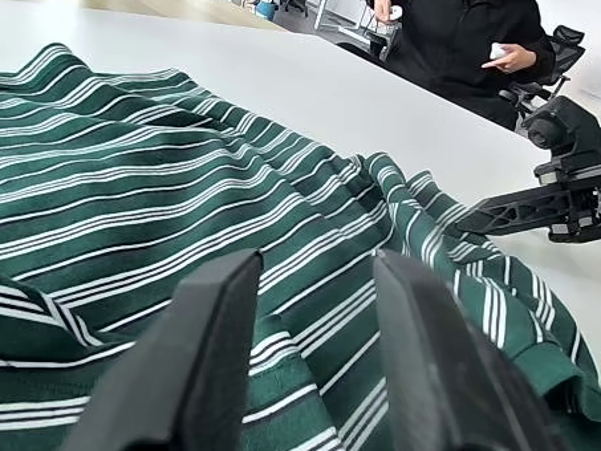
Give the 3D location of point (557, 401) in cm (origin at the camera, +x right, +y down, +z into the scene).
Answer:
(11.2, 7.7, 17.5)

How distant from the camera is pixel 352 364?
0.168m

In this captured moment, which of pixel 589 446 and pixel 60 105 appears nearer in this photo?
pixel 589 446

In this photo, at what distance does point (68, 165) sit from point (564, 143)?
1.061 ft

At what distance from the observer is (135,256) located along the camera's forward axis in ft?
0.604

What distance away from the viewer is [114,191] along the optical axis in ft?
0.691

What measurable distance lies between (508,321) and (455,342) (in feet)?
0.445

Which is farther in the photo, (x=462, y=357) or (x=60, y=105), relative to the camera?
(x=60, y=105)

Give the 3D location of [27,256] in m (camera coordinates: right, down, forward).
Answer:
(-0.111, 0.013, 0.165)

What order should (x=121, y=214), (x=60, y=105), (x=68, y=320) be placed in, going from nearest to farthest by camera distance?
(x=68, y=320)
(x=121, y=214)
(x=60, y=105)

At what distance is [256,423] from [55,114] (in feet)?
0.778

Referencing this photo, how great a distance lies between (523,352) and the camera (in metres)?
0.169

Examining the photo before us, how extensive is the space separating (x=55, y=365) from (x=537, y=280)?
247 millimetres

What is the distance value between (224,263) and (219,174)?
0.176m

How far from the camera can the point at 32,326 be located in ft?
0.423

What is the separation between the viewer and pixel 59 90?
0.280 metres

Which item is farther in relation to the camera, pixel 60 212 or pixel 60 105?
pixel 60 105

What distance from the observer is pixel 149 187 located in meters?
0.224

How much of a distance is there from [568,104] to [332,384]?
265 millimetres

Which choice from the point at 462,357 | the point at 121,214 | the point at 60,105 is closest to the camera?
the point at 462,357

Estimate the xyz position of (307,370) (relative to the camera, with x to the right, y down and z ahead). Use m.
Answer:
(0.003, 0.054, 0.149)

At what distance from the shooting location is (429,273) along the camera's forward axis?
81mm

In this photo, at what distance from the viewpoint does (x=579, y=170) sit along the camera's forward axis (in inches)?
10.91
